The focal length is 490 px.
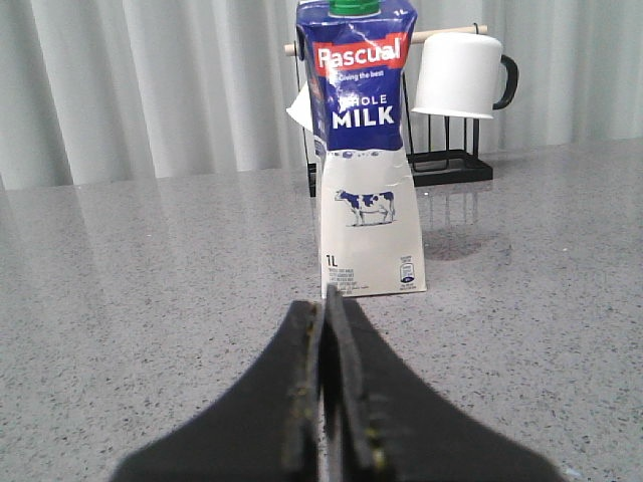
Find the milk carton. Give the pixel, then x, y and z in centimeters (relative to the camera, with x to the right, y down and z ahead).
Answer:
(364, 152), at (2.6, -4.2, 30.5)

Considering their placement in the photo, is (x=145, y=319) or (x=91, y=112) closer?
(x=145, y=319)

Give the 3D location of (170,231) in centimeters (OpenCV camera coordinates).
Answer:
(-16.3, 1.1, 53.3)

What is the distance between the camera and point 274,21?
737 millimetres

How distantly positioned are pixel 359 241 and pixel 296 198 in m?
0.288

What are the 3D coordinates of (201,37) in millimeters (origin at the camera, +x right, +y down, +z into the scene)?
(-179, -272, 741)

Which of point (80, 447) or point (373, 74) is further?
point (373, 74)

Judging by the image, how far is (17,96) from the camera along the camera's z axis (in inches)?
29.39

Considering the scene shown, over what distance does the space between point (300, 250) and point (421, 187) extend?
0.754ft

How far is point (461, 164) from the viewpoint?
2.212 ft

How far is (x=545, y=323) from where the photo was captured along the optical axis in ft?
1.007

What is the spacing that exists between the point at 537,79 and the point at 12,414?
75.0cm

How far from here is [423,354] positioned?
28.7 cm

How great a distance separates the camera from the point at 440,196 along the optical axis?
573 millimetres

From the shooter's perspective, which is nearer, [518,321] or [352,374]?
[352,374]

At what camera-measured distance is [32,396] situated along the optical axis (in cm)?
28.2

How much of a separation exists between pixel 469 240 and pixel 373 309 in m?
0.147

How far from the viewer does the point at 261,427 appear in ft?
0.207
